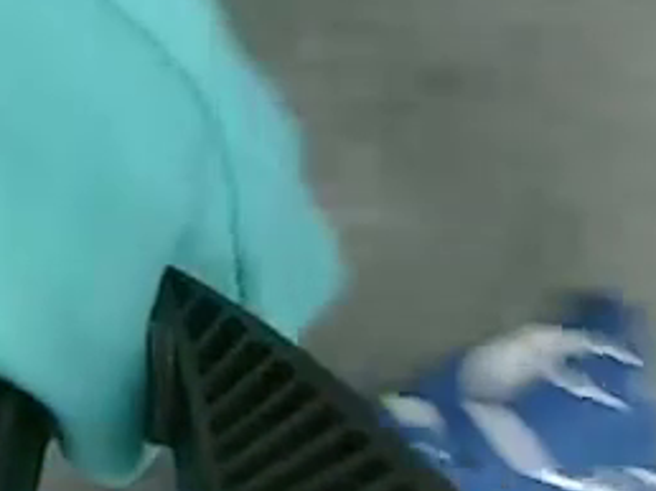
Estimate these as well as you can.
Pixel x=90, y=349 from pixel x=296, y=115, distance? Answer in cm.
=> Approximately 16.5 cm.
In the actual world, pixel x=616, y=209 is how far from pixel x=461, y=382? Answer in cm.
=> Just about 6.3 cm.
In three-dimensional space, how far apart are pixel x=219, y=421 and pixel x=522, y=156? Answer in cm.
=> Just about 21.1 cm.
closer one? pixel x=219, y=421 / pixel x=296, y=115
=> Looks like pixel x=219, y=421.
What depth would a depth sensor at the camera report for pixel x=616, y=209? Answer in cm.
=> The camera is 32.4 cm from pixel x=616, y=209.
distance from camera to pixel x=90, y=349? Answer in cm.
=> 12.4 cm or so.
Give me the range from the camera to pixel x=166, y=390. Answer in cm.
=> Pixel x=166, y=390 sits about 12.1 cm away.
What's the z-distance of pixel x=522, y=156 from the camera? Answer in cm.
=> Pixel x=522, y=156 sits about 30.8 cm away.
